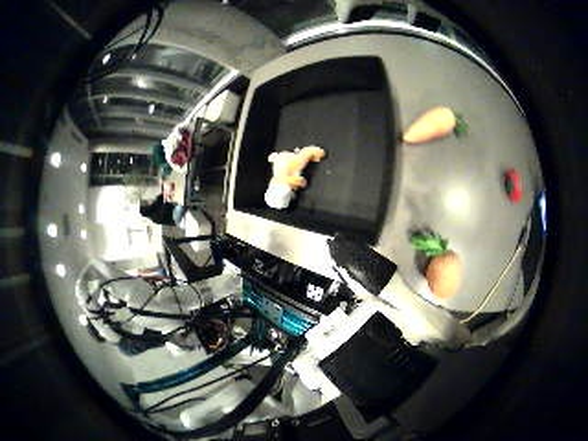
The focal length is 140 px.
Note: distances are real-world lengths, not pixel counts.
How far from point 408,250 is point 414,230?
5.0cm

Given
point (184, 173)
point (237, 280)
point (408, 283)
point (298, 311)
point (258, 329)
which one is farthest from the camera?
point (184, 173)

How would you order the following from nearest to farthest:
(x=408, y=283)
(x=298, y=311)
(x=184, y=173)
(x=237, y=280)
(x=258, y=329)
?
(x=408, y=283), (x=298, y=311), (x=237, y=280), (x=258, y=329), (x=184, y=173)

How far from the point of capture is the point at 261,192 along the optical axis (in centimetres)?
45.7

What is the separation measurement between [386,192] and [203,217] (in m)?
2.53

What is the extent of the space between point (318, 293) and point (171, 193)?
2159 millimetres

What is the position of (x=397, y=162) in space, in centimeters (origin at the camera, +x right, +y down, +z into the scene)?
(25.5, -13.2, 26.8)

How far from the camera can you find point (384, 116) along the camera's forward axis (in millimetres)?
258

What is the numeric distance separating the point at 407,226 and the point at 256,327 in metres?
0.79

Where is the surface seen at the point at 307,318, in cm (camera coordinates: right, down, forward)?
(4.7, 30.3, 35.5)

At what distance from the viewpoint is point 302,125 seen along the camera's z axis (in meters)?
0.40

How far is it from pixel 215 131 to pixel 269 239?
262.3cm

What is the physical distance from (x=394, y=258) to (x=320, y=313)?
242mm

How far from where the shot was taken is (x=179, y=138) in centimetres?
107.3

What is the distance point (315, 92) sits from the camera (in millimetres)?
333

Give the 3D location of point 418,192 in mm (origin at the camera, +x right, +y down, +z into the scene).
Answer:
(292, -59, 246)

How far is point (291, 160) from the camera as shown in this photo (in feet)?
1.10

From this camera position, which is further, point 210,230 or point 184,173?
point 210,230

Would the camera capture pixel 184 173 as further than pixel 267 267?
Yes

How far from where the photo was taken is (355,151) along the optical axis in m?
0.32

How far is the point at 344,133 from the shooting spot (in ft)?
1.07

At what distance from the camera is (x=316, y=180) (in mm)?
381

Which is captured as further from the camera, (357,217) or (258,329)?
(258,329)
